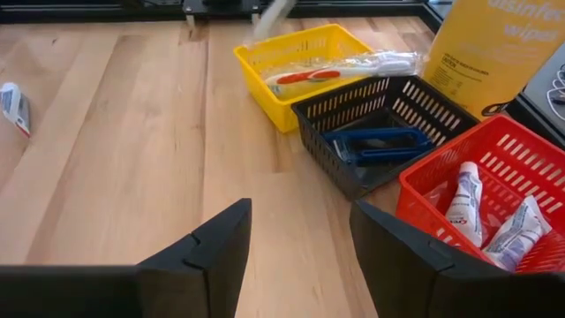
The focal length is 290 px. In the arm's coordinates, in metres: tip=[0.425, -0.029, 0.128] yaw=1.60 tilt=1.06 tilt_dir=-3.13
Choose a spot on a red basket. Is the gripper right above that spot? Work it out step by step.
Red basket: at (494, 199)
Spot straight below the gripper: (287, 304)
Error right in the image ≈ 0.206 m
Error up in the image ≈ 0.097 m
Image right, in the arm's axes = (cos(yaw), sin(yaw)) = (cos(1.60), sin(1.60)) = (-0.029, 1.000)
Image up, in the arm's axes = (-sin(yaw), cos(yaw)) = (-1.000, -0.029)
Move = error right × image right + error up × image up = 0.206 × (-0.029, 1.000) + 0.097 × (-1.000, -0.029) = (-0.103, 0.203) m
Goal = tip + move = (0.425, -0.029) + (-0.103, 0.203) = (0.322, 0.174) m
Distance to move = √((-0.103)² + 0.203²) = 0.228 m
Lined up (within 0.02 m)? 0.228 ≥ 0.02, so no
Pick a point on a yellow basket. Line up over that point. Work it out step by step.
Yellow basket: at (304, 65)
Spot straight below the gripper: (287, 304)
Error right in the image ≈ 0.020 m
Error up in the image ≈ 0.246 m
Image right, in the arm's axes = (cos(yaw), sin(yaw)) = (cos(1.60), sin(1.60)) = (-0.029, 1.000)
Image up, in the arm's axes = (-sin(yaw), cos(yaw)) = (-1.000, -0.029)
Move = error right × image right + error up × image up = 0.020 × (-0.029, 1.000) + 0.246 × (-1.000, -0.029) = (-0.247, 0.013) m
Goal = tip + move = (0.425, -0.029) + (-0.247, 0.013) = (0.178, -0.016) m
Distance to move = √((-0.247)² + 0.013²) = 0.247 m
Lined up before the move (within 0.02 m)? 0.247 ≥ 0.02, so no
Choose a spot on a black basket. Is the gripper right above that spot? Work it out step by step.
Black basket: at (380, 132)
Spot straight below the gripper: (287, 304)
Error right in the image ≈ 0.102 m
Error up in the image ≈ 0.168 m
Image right, in the arm's axes = (cos(yaw), sin(yaw)) = (cos(1.60), sin(1.60)) = (-0.029, 1.000)
Image up, in the arm's axes = (-sin(yaw), cos(yaw)) = (-1.000, -0.029)
Move = error right × image right + error up × image up = 0.102 × (-0.029, 1.000) + 0.168 × (-1.000, -0.029) = (-0.171, 0.097) m
Goal = tip + move = (0.425, -0.029) + (-0.171, 0.097) = (0.254, 0.068) m
Distance to move = √((-0.171)² + 0.097²) = 0.197 m
Lined up (within 0.02 m)? 0.197 ≥ 0.02, so no
